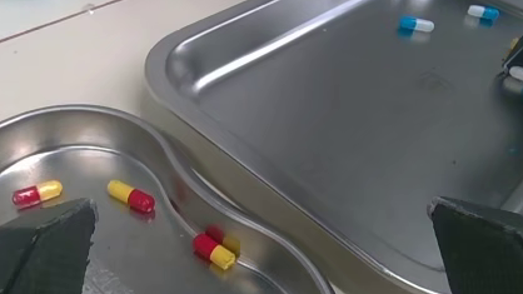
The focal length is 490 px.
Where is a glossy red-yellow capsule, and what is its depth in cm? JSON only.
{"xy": [35, 194], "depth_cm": 21.0}
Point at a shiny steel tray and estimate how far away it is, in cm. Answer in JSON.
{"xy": [363, 121], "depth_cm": 26.4}
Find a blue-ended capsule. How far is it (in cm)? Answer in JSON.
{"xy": [411, 24], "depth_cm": 33.3}
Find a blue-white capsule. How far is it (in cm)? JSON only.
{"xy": [488, 13], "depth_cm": 34.7}
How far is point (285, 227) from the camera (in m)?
0.203
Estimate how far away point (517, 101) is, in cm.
28.1
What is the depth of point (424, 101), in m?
0.278
